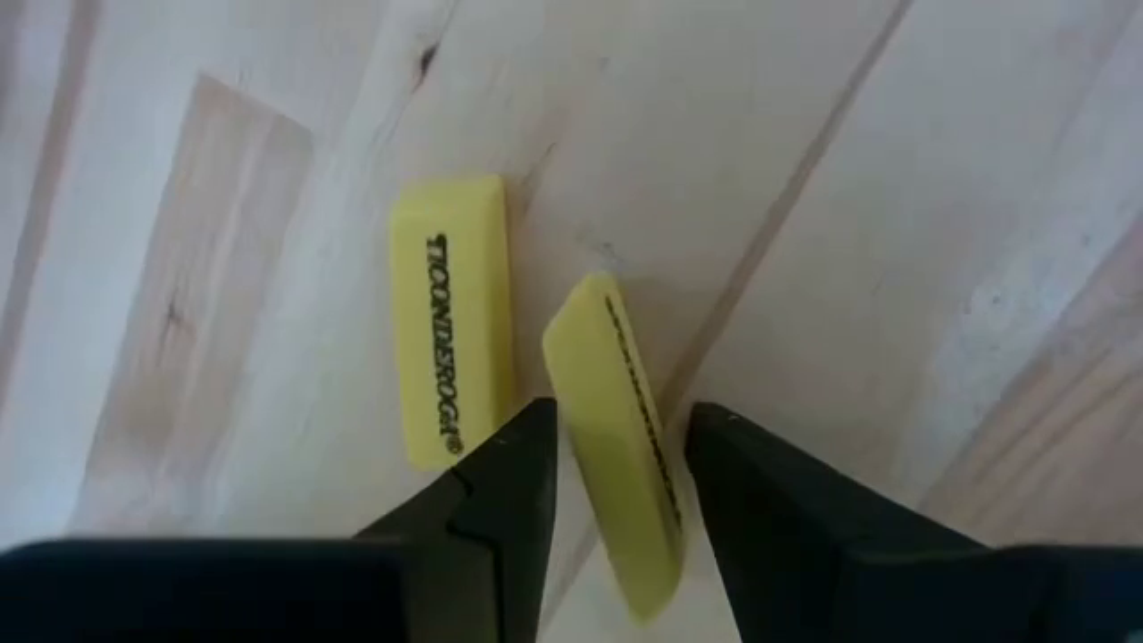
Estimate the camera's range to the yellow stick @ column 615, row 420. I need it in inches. around 3.7 in
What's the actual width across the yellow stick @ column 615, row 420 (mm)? around 14 mm
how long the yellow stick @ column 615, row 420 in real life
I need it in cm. around 5.4 cm
